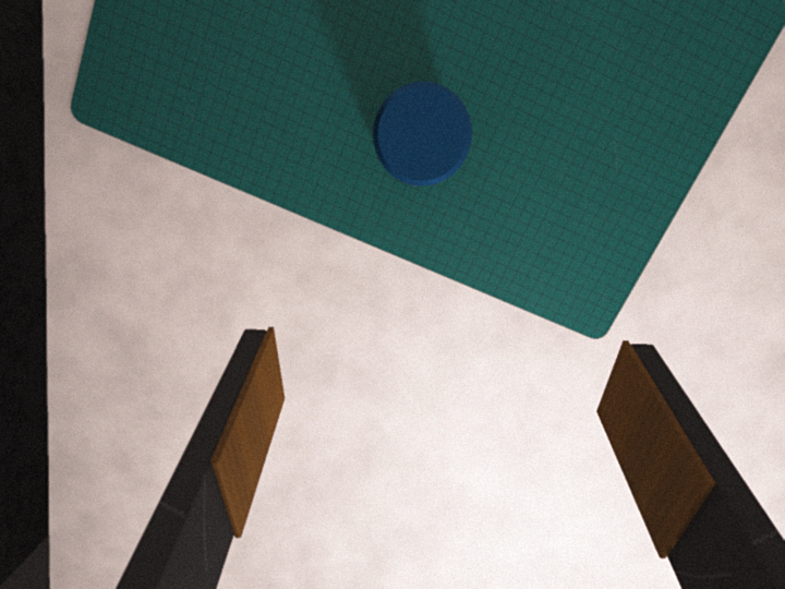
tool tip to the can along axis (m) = 0.267
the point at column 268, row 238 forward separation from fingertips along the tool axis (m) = 0.338
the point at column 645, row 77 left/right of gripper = right
